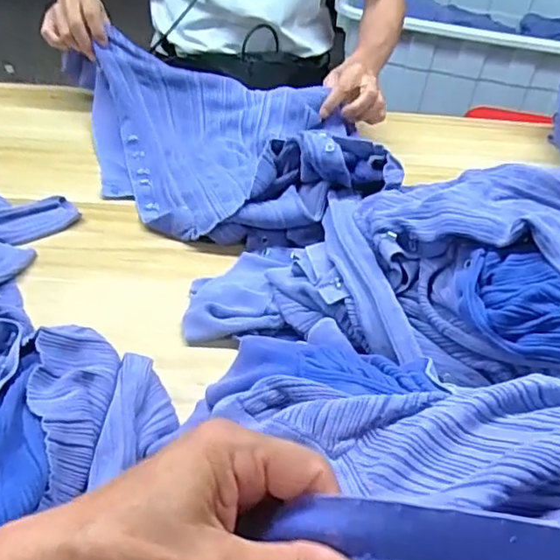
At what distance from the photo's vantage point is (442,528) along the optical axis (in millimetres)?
225

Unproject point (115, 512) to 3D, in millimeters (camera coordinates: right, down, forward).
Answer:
(-55, 78, 203)

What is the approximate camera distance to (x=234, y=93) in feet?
2.817

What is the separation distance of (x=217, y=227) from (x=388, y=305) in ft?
0.754

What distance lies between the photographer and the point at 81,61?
0.911 metres

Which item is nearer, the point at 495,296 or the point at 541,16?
the point at 495,296

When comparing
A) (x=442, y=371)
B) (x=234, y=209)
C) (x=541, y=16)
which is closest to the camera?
(x=442, y=371)

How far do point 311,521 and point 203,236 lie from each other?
488 mm

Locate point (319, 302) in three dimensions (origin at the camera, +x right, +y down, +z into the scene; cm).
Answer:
(3.8, 2.1, 57.2)

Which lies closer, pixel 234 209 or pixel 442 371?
pixel 442 371

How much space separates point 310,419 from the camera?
32.9cm

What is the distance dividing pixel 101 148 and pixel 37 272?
25.0 centimetres

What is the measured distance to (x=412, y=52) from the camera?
1.734 metres

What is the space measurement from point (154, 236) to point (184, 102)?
25.3 cm

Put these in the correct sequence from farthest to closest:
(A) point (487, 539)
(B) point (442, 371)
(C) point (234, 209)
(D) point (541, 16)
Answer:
(D) point (541, 16)
(C) point (234, 209)
(B) point (442, 371)
(A) point (487, 539)

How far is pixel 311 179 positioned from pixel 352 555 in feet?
1.764

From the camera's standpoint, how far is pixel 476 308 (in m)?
0.517

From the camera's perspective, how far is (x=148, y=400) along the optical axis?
0.495 m

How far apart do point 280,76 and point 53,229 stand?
514 mm

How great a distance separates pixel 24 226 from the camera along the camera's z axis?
69.1 cm

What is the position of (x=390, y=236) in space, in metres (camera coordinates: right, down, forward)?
(0.105, -0.041, 0.575)

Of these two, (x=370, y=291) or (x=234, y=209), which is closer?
(x=370, y=291)

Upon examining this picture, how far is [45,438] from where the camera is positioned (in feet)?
1.404
